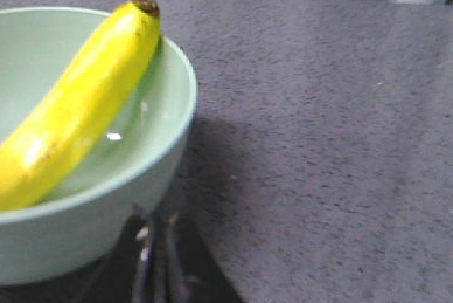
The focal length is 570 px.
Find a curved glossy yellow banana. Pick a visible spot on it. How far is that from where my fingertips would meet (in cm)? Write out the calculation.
Where the fingertips would meet: pixel (159, 253), depth ~ 11.7 cm
Curved glossy yellow banana: pixel (60, 132), depth ~ 32.6 cm
Forward = object depth - fingertip depth = 32.6 - 11.7 = 20.9 cm
Right of the fingertips ~ -5.6 cm
Down from the fingertips ~ -1.2 cm
Distance = sqrt(forward**2 + right**2 + down**2) = sqrt(20.9**2 + (-5.6)**2 + (-1.2)**2) = 21.7 cm
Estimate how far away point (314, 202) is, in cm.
36.1
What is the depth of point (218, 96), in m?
0.460
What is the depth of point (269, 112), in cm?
44.1
